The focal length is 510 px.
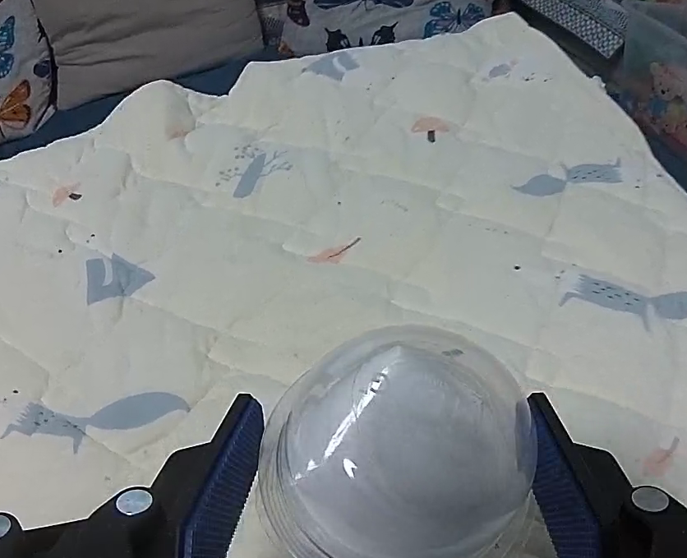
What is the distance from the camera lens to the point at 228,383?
22.5 cm

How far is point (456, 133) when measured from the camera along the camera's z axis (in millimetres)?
350

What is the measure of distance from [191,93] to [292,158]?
149 millimetres

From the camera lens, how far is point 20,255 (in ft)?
0.970

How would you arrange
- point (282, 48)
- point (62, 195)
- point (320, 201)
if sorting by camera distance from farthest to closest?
1. point (282, 48)
2. point (62, 195)
3. point (320, 201)

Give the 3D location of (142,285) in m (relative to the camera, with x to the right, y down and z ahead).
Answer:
(-0.114, 0.004, 0.270)

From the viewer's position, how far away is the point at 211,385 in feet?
0.737

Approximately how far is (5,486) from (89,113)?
4.021 feet

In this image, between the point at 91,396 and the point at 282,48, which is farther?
the point at 282,48

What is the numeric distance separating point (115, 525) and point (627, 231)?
302 mm

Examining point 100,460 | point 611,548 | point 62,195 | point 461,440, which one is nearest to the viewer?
point 611,548

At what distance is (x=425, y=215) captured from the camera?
0.294m

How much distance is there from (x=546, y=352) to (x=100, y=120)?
1243mm

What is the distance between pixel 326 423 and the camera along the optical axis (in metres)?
0.124

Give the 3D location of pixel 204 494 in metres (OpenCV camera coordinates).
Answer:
(-0.026, 0.038, 0.083)

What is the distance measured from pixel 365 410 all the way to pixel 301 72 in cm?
35.7

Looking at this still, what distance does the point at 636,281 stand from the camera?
248mm

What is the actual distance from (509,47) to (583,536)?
460mm

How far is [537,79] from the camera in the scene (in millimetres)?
389

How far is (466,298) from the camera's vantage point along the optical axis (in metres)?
0.249

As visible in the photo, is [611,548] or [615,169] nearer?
[611,548]

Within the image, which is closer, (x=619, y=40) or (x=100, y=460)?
(x=100, y=460)

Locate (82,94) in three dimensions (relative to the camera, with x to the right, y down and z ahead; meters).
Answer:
(-0.728, -0.498, 1.196)
